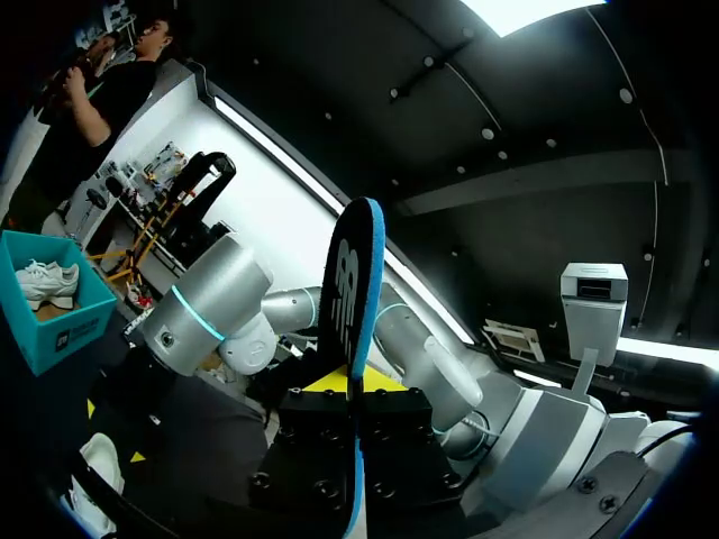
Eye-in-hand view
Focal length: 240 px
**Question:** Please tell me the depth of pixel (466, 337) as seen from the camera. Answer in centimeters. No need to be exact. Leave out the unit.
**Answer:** 418

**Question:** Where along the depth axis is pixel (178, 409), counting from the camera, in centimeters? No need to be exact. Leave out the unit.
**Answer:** 45

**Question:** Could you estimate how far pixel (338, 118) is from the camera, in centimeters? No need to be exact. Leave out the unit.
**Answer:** 268

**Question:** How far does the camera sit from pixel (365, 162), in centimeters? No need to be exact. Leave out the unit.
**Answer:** 305

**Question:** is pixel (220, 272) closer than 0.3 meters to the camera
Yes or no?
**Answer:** Yes

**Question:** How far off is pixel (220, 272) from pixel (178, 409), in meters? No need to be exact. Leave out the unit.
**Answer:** 0.57

